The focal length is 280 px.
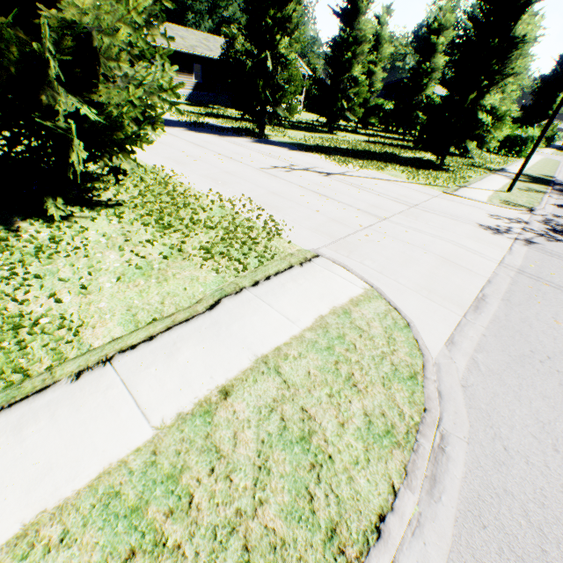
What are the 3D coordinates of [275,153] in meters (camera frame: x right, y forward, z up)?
(-0.30, 14.92, 6.78)

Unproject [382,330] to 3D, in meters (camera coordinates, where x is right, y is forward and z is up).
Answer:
(1.57, 4.39, -0.76)

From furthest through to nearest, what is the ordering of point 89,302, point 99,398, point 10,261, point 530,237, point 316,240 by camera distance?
point 530,237
point 316,240
point 10,261
point 89,302
point 99,398

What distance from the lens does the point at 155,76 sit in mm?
5852

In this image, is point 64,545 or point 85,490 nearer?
point 64,545

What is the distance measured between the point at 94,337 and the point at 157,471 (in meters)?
2.03

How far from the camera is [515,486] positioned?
2861 millimetres

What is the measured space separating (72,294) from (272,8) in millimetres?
19104

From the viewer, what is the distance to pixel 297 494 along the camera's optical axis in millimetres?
2461

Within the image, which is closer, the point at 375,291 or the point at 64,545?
the point at 64,545

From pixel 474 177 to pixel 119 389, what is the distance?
21.4m

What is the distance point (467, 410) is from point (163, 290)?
15.2ft

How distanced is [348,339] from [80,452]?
3272mm

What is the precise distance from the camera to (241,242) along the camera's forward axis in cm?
625

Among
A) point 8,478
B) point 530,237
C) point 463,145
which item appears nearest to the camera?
point 8,478

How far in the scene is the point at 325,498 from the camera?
2469 mm

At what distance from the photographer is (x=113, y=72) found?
20.4 feet

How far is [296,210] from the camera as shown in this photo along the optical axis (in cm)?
843

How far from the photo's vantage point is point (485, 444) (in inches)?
125

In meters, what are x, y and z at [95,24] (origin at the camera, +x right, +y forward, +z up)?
(-3.23, 4.89, 4.47)

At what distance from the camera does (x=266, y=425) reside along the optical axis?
2922mm

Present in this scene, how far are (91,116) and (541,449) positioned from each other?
8.13 m

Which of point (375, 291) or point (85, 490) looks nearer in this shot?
point (85, 490)
